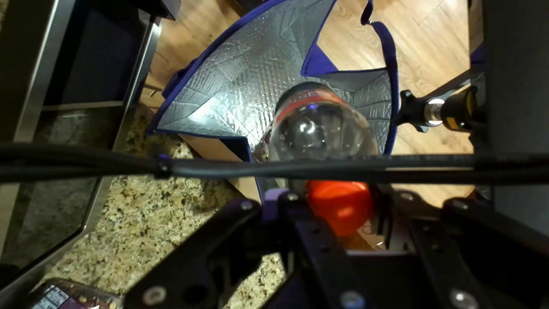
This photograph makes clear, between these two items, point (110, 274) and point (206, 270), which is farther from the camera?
point (110, 274)

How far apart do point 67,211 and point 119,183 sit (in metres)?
0.132

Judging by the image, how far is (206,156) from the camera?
56.6 centimetres

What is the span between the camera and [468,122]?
0.233 meters

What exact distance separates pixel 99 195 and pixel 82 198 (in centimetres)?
3.8

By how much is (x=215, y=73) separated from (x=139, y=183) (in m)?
0.248

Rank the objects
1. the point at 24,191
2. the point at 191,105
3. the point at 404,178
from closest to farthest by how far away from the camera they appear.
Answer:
the point at 404,178 < the point at 24,191 < the point at 191,105

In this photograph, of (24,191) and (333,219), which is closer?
(333,219)

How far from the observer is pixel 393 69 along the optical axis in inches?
15.68

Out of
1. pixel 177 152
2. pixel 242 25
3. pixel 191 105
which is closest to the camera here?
pixel 242 25

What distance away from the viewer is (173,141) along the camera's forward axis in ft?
1.831

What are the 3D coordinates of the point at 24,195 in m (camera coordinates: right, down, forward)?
(-0.251, 0.040, 0.314)

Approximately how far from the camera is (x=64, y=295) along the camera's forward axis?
52.1cm

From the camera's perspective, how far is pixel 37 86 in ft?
0.843

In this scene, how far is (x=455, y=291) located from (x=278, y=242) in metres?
0.049

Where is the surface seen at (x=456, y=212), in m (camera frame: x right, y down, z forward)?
(0.068, 0.022, 0.120)

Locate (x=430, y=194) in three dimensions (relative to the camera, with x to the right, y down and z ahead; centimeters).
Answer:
(75.3, 19.1, 154.1)

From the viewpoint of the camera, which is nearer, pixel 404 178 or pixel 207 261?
pixel 207 261

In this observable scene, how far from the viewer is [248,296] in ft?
1.959

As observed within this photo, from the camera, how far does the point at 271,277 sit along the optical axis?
0.598 metres

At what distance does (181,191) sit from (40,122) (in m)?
0.295

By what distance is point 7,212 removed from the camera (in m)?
0.287

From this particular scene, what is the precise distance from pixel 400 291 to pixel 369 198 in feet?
0.212
